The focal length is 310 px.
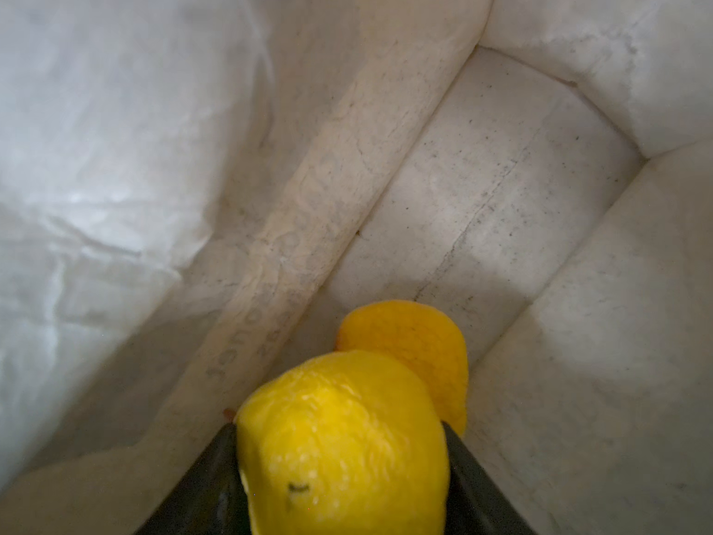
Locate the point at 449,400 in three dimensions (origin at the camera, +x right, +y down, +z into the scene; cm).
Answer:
(3.5, 4.8, 12.2)

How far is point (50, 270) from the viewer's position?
0.05 m

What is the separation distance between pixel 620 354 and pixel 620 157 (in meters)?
0.10

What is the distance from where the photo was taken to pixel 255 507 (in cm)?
7.4

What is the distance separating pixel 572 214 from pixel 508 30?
0.10 m

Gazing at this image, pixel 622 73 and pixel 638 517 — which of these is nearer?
pixel 638 517

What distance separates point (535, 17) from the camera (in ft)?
0.49

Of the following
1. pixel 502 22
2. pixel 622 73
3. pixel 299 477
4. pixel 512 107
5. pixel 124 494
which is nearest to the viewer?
pixel 299 477

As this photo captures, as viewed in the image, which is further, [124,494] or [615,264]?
[615,264]

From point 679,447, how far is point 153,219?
176 millimetres

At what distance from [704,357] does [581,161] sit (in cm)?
10.0

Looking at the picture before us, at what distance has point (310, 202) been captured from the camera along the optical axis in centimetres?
12.7

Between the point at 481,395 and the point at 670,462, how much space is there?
63mm

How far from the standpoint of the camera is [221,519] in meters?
0.07

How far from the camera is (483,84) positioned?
0.19 meters

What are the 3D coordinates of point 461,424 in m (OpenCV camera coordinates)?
(0.041, 0.058, 0.126)

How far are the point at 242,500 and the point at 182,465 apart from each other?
2.97 inches

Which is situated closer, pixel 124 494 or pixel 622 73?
pixel 124 494

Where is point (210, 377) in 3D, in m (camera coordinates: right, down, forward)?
(-0.062, 0.043, 0.127)

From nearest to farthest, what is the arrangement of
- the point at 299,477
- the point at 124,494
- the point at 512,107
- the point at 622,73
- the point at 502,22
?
the point at 299,477
the point at 124,494
the point at 622,73
the point at 502,22
the point at 512,107

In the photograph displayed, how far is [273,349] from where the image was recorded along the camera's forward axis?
0.15 metres

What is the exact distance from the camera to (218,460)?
0.07m

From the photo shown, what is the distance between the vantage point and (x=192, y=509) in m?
0.06
